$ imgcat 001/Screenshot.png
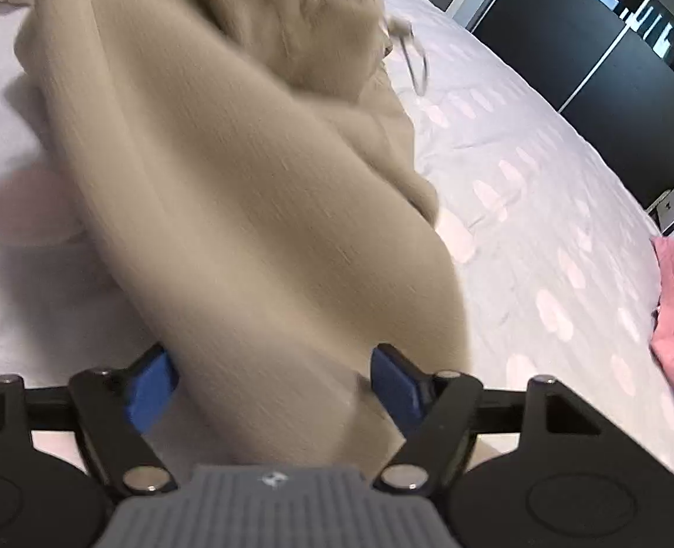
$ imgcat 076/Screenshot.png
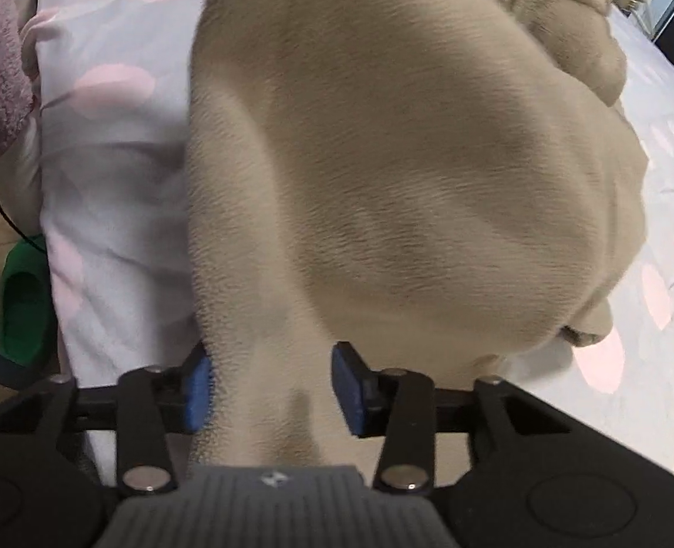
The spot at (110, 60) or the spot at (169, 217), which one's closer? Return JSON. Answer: {"estimate": "spot at (169, 217)"}
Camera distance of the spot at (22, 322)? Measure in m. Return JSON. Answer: {"estimate_m": 0.57}
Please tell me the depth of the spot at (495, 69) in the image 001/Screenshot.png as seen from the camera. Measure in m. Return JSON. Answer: {"estimate_m": 1.20}
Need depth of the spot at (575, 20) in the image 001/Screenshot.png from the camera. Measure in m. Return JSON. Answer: {"estimate_m": 1.81}
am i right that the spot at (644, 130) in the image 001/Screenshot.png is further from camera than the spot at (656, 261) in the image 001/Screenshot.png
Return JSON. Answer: {"estimate": true}
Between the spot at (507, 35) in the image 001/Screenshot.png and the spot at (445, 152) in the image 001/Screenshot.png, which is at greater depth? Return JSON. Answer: {"estimate": "spot at (507, 35) in the image 001/Screenshot.png"}
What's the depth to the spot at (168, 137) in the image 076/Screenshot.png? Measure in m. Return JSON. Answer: {"estimate_m": 0.28}
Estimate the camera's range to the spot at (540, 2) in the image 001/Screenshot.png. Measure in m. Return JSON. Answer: {"estimate_m": 1.88}
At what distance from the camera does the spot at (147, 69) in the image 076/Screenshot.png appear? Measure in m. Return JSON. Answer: {"estimate_m": 0.30}
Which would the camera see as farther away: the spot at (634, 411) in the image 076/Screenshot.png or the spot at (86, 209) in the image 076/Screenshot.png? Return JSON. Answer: {"estimate": "spot at (634, 411) in the image 076/Screenshot.png"}
